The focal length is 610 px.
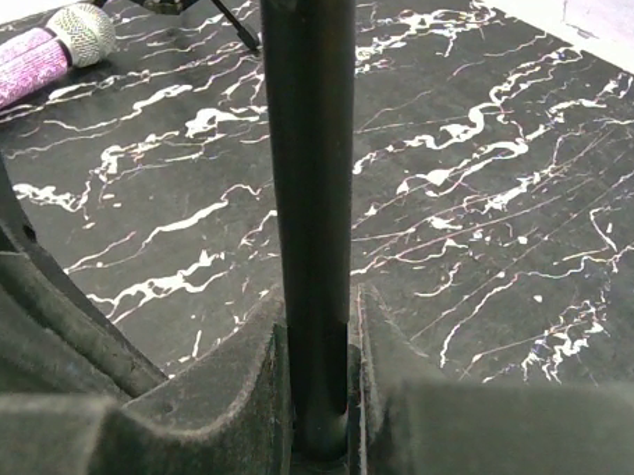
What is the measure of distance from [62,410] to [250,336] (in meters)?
0.071

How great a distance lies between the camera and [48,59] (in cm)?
49.7

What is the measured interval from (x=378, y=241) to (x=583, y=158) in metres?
0.187

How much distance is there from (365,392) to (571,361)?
287 millimetres

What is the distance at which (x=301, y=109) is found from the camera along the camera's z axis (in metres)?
0.077

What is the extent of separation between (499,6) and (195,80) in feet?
1.099

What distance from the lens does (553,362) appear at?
0.329m

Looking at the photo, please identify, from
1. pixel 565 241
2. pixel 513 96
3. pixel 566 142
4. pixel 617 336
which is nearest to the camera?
pixel 617 336

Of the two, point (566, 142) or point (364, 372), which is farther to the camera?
point (566, 142)

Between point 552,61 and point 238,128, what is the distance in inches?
11.90

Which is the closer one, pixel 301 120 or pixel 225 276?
pixel 301 120

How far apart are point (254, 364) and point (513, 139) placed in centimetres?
42.1

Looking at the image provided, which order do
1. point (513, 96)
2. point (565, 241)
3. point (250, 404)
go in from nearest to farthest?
1. point (250, 404)
2. point (565, 241)
3. point (513, 96)

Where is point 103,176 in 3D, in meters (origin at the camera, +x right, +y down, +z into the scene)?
(-0.150, -0.044, 0.438)

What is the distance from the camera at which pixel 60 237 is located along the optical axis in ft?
1.305

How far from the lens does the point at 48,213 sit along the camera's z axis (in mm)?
413

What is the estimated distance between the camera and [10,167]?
0.445m

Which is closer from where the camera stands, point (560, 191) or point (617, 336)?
point (617, 336)

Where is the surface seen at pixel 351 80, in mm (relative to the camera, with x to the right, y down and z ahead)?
(5, -20, 78)

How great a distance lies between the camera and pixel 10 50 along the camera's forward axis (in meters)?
0.487

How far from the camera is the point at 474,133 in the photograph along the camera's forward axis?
1.550ft

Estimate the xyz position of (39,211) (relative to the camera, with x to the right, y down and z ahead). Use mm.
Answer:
(-184, -18, 414)

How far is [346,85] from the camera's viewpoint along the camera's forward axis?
7.7 centimetres
